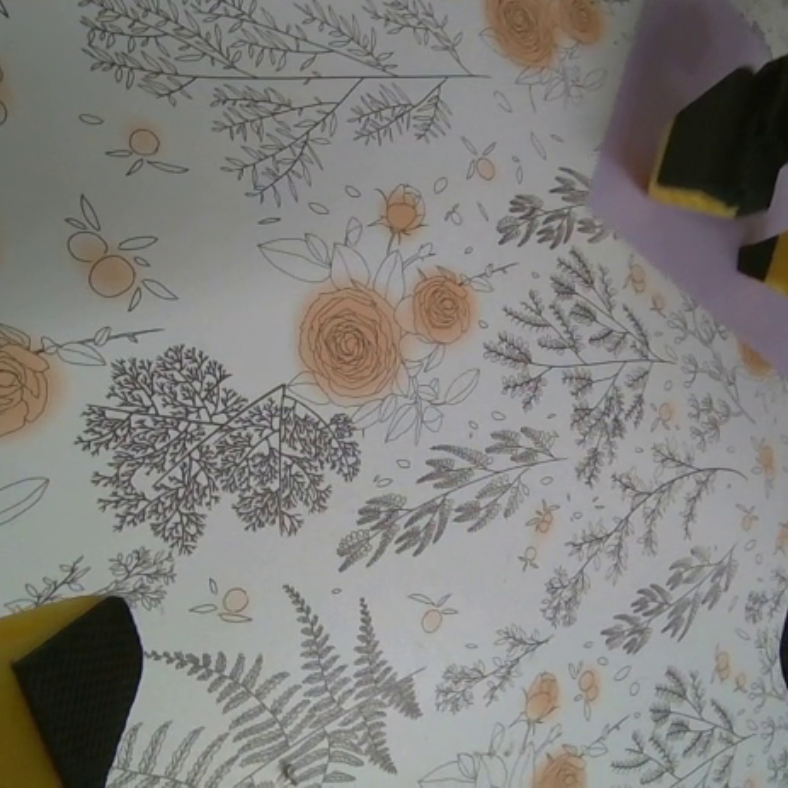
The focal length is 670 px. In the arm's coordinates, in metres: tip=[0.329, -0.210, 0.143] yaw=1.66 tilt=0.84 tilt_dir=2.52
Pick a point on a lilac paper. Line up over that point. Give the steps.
Lilac paper: at (695, 38)
Going straight down, the gripper lands at: (204, 551)
Error right in the image ~ 0.258 m
Error up in the image ~ 0.267 m
Image right, in the arm's axes = (cos(yaw), sin(yaw)) = (cos(1.66), sin(1.66)) = (-0.089, 0.996)
Image up, in the arm's axes = (-sin(yaw), cos(yaw)) = (-0.996, -0.089)
Move = error right * image right + error up * image up = 0.258 * (-0.089, 0.996) + 0.267 * (-0.996, -0.089) = (-0.289, 0.233) m
Goal = tip + move = (0.329, -0.210) + (-0.289, 0.233) = (0.040, 0.023) m
Distance to move = sqrt((-0.289)**2 + 0.233**2) = 0.371 m
Lined up before moving (within 0.02 m)? 0.371 >= 0.02, so no
